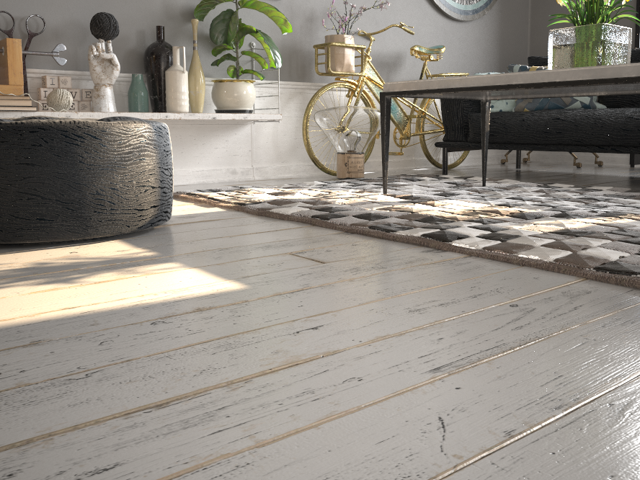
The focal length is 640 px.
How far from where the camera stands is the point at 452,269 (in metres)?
1.44

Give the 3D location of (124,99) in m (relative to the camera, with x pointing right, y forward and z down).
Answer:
(-1.02, 3.30, -0.74)

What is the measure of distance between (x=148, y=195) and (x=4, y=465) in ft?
4.30

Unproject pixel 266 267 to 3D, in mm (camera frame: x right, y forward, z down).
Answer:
(-124, 1486, 61)

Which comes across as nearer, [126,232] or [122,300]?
[122,300]

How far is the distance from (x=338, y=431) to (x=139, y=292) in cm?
69

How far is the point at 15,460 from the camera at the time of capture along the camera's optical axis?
2.12 ft

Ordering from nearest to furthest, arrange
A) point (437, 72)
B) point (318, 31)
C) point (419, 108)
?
point (318, 31) < point (419, 108) < point (437, 72)

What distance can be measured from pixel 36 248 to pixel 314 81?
2.64m

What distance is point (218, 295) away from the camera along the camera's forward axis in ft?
4.06

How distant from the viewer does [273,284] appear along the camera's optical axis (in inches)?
51.9

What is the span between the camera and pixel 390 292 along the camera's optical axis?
4.08 ft

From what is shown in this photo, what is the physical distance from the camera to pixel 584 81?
77.9 inches

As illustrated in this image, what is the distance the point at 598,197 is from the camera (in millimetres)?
2610

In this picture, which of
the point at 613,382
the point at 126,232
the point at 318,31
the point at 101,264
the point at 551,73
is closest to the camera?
the point at 613,382

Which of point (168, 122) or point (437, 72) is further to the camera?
point (437, 72)

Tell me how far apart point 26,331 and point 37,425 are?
14.2 inches

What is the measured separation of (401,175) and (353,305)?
8.98 ft

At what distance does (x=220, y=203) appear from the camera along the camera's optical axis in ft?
8.50

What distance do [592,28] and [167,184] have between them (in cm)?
158

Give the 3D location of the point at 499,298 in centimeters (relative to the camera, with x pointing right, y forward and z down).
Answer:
(34, 120, 11)

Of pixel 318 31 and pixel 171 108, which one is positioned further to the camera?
pixel 318 31

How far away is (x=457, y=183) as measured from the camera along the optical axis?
3.29 m
